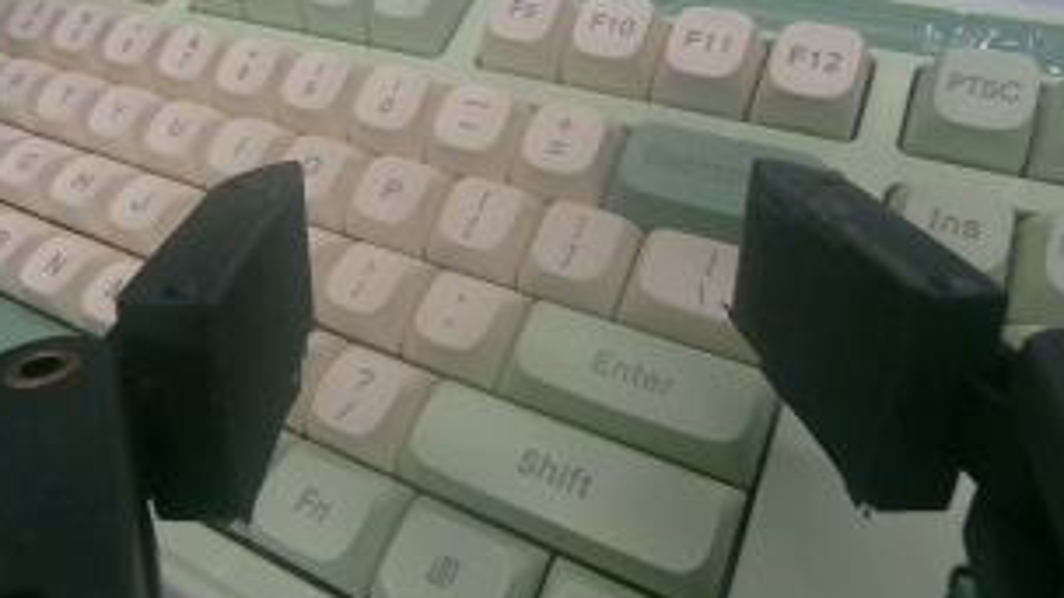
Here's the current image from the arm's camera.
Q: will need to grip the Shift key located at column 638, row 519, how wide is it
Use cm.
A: 1.6cm or so.
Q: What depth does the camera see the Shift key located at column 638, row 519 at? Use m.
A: 0.106m or so.
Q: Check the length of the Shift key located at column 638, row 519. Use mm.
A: My estimate is 49mm.
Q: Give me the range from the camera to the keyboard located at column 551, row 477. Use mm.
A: The camera is 112mm from the keyboard located at column 551, row 477.
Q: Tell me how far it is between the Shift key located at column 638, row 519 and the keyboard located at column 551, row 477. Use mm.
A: I get 14mm.
